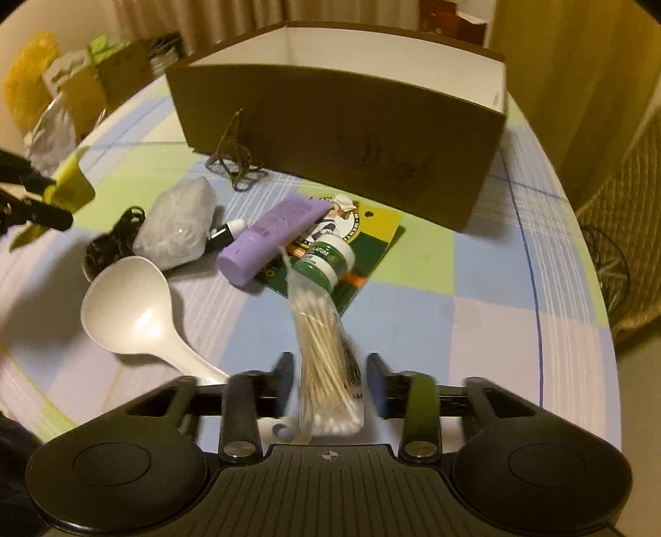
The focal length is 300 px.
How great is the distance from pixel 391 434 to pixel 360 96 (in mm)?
224

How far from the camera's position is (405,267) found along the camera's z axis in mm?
230

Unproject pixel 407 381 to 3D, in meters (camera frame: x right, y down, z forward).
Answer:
(0.024, 0.030, 0.091)

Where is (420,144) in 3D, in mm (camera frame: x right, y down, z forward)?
(65, -102, 202)

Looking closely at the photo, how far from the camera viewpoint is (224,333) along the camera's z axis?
20.1cm

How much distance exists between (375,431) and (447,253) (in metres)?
0.150

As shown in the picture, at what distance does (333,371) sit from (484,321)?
0.445 feet

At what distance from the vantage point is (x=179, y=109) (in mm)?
283

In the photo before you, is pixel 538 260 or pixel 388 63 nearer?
pixel 538 260

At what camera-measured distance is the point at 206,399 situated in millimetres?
81

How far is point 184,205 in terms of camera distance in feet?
0.741

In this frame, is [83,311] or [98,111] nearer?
[83,311]

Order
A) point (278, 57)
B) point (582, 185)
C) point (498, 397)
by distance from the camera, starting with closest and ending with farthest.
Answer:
point (498, 397) → point (278, 57) → point (582, 185)

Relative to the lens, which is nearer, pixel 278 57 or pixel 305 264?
pixel 305 264

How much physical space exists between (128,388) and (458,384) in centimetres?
22.4

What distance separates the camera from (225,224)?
238 mm

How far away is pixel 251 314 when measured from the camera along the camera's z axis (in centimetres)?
20.9

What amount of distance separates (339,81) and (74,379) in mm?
305

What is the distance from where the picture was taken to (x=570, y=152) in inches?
23.71

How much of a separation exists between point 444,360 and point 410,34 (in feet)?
1.323

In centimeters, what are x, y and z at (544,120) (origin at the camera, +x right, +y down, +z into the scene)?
(54.6, -42.1, 56.4)

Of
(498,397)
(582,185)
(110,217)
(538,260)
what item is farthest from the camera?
(582,185)

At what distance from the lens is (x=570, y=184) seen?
679mm
